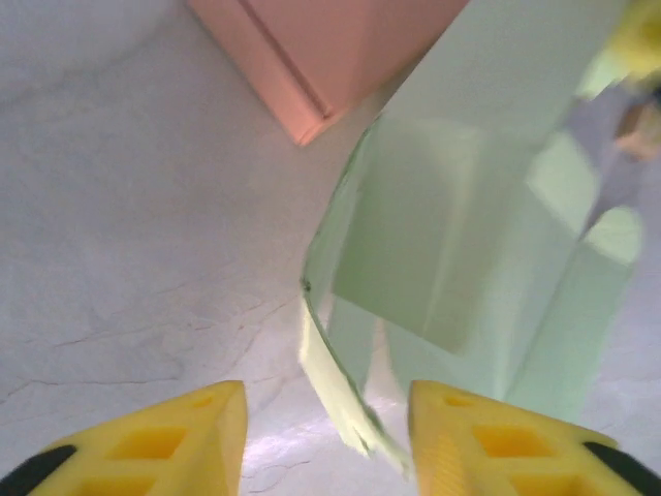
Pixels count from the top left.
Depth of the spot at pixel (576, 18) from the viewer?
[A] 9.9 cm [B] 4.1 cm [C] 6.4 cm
A
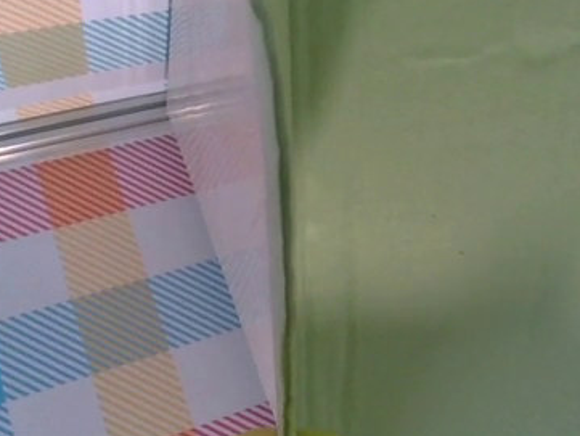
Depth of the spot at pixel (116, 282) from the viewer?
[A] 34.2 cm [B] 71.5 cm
B
